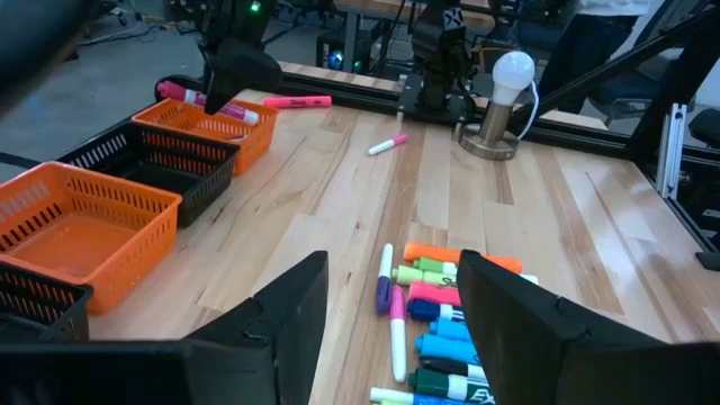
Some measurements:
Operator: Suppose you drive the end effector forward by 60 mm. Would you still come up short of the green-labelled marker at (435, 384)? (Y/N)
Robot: Y.
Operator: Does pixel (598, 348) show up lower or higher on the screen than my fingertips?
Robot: Lower.
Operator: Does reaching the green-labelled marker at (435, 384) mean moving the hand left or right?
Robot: Right.
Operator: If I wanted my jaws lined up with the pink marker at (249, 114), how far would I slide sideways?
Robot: Left 16.8 cm.
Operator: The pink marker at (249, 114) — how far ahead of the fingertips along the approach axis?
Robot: 41.6 cm.
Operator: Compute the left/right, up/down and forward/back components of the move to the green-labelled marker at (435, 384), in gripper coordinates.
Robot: Right 4.3 cm; down 15.8 cm; forward 10.9 cm.
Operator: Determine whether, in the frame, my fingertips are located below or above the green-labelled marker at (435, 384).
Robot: Above.
